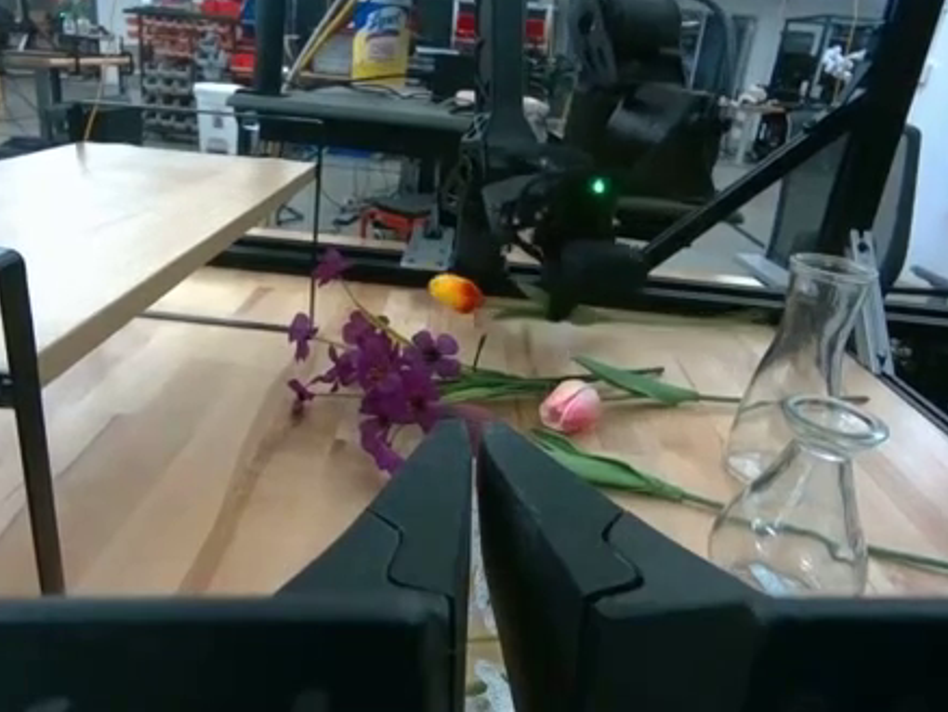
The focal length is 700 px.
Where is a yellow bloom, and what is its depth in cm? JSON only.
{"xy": [453, 291], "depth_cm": 68.5}
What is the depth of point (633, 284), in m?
0.575
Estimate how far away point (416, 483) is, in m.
0.081
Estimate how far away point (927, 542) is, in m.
0.406
